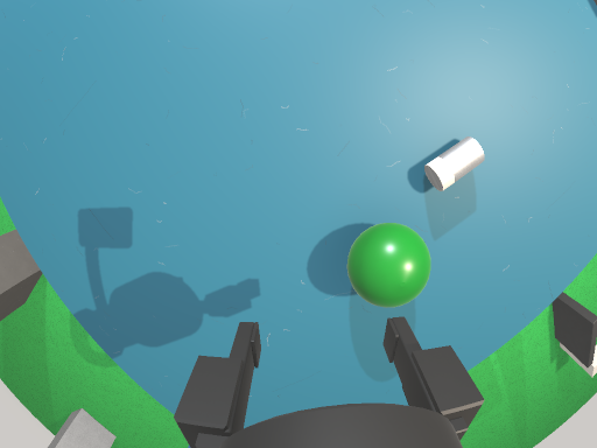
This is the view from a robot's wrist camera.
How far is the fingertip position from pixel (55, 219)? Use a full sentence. From the fingertips, the distance to pixel (55, 219) comes to 31.4 cm.
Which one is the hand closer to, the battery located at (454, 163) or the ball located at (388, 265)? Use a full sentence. For the battery located at (454, 163) versus the ball located at (388, 265), the item nearer the tool tip is the ball.
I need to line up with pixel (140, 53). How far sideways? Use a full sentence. In the left-right direction, pixel (140, 53) is displaced from the claw by 15.6 cm to the left.
